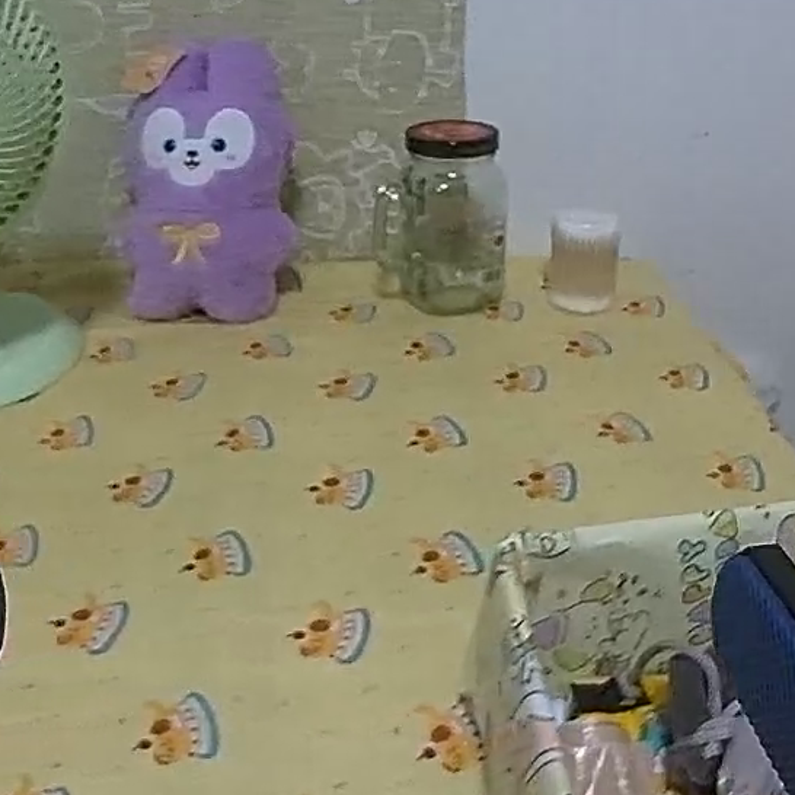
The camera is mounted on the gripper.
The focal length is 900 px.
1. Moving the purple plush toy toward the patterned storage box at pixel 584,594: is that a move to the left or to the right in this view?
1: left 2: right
2
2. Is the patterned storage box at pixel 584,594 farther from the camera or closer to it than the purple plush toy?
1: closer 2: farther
1
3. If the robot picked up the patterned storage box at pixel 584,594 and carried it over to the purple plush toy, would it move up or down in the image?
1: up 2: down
1
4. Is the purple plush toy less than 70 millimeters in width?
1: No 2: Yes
1
